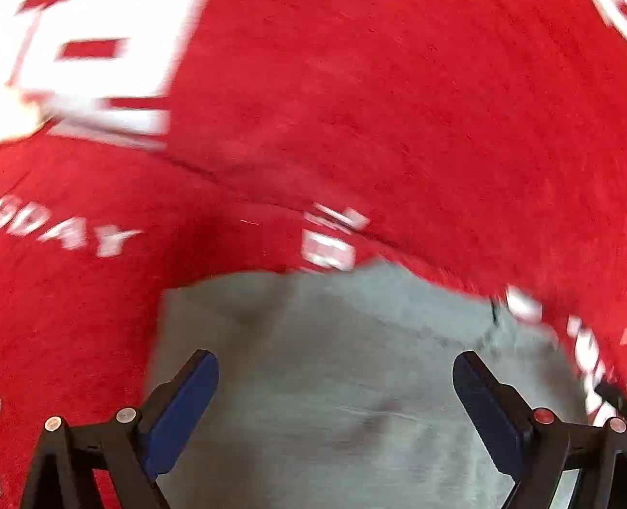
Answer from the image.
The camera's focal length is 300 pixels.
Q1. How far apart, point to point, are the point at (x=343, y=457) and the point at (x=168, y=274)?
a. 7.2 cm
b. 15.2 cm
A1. b. 15.2 cm

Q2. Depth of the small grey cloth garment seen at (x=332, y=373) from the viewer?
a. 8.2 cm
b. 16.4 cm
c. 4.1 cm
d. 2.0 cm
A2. b. 16.4 cm

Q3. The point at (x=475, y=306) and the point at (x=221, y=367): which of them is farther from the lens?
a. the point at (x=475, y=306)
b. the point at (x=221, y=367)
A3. a. the point at (x=475, y=306)

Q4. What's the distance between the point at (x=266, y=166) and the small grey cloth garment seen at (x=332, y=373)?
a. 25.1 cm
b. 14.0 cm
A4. b. 14.0 cm

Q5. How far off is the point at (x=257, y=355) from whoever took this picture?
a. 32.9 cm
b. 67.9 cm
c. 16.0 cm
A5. c. 16.0 cm

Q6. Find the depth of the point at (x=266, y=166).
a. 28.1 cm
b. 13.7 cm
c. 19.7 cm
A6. c. 19.7 cm

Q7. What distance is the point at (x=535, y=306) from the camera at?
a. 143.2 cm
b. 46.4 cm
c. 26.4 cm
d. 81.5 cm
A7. c. 26.4 cm

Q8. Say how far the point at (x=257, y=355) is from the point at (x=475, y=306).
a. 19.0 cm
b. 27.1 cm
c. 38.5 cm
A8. a. 19.0 cm

